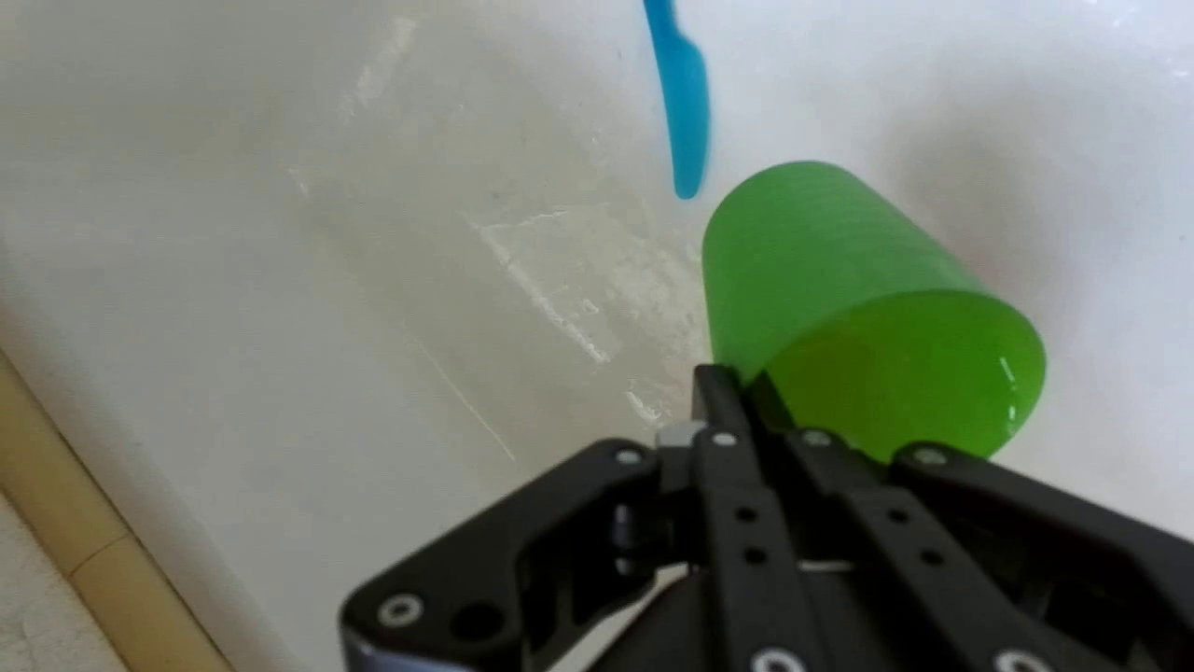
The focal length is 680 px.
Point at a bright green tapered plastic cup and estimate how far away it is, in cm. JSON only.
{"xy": [901, 357], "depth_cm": 19.5}
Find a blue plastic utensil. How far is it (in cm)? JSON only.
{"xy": [677, 54], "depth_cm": 33.8}
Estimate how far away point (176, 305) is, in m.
0.347
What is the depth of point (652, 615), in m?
0.088
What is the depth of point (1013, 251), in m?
0.303
